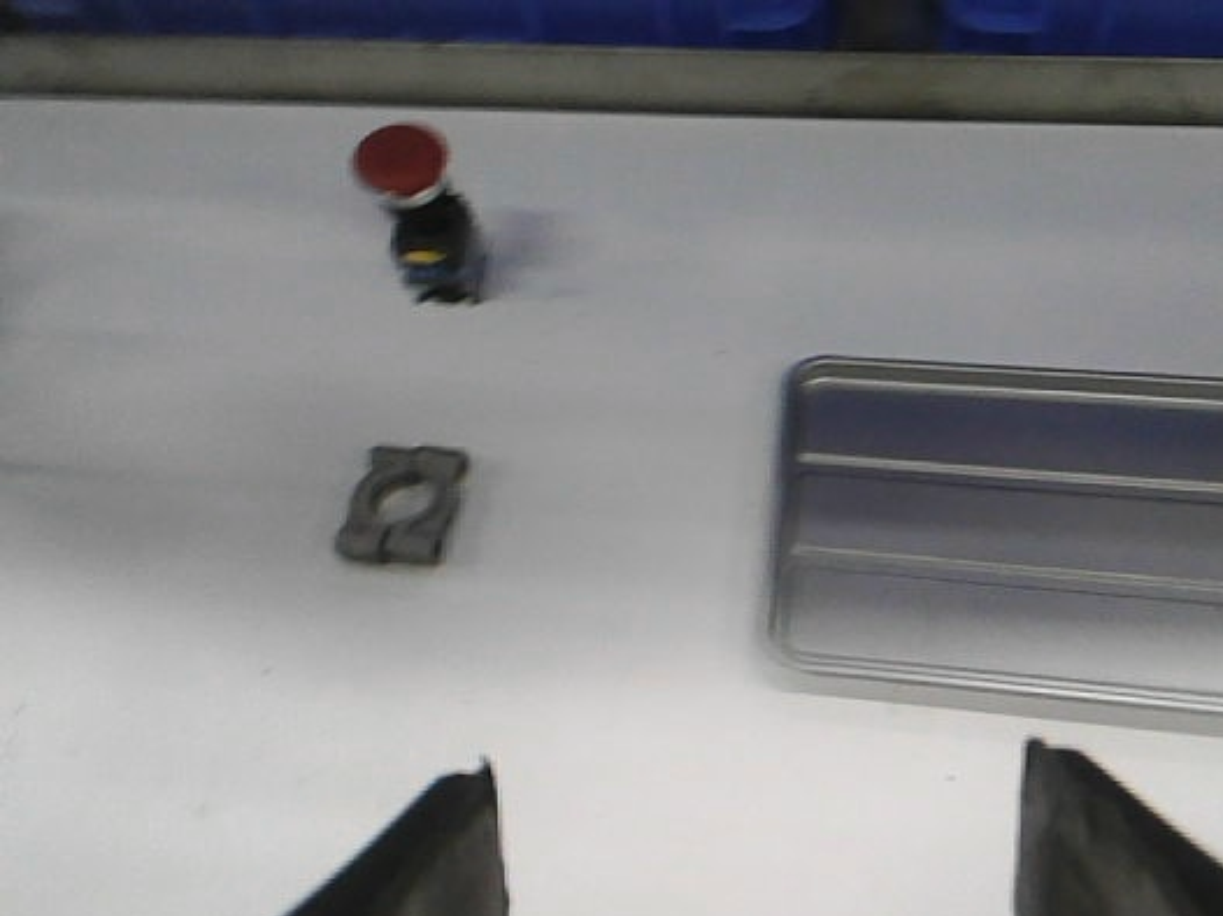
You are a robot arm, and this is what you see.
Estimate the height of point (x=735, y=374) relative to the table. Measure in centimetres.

0.0 centimetres

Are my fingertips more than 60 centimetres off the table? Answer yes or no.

No

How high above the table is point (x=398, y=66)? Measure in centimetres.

1.8 centimetres

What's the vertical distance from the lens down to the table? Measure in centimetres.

39.6 centimetres

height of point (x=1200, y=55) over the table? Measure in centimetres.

3.1 centimetres

